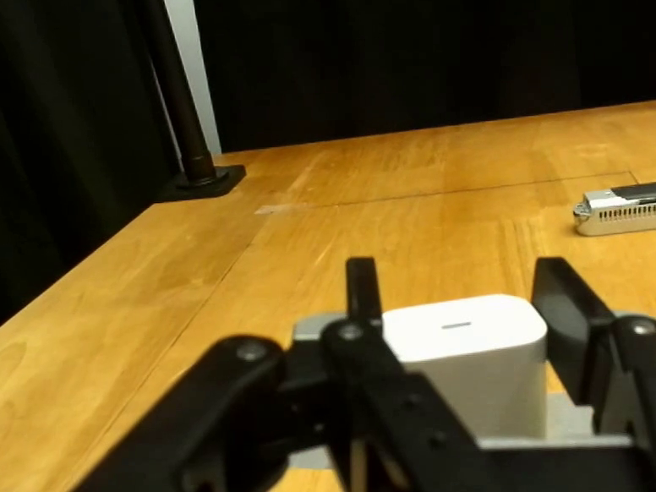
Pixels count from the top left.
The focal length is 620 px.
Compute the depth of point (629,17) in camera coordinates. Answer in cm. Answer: 68.6
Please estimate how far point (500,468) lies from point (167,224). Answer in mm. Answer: 558
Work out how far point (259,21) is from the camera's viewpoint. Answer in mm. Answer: 757
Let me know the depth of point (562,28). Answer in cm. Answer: 69.3
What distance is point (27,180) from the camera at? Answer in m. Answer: 0.610
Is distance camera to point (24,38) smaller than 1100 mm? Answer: Yes
